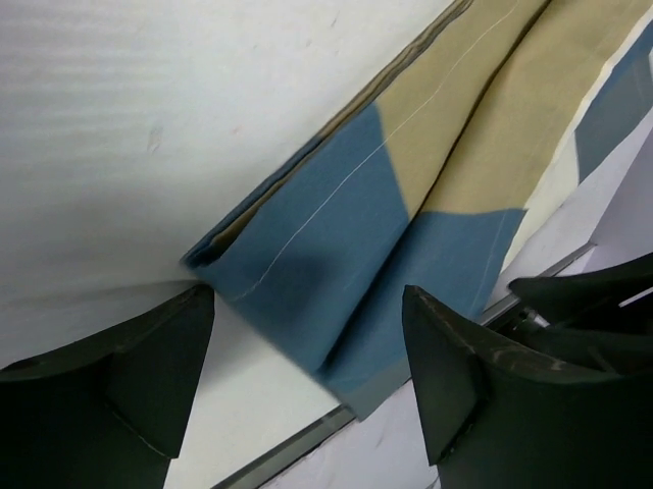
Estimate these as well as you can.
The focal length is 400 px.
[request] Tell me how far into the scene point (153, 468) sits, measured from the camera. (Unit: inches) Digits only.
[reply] 3.9
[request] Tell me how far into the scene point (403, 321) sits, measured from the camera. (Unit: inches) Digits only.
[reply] 5.7
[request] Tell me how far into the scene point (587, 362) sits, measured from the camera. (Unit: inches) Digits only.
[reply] 10.4
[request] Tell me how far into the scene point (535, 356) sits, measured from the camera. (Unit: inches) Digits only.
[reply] 3.1
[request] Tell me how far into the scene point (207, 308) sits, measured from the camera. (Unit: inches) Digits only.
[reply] 5.7
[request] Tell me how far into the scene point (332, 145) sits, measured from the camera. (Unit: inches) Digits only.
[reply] 5.9
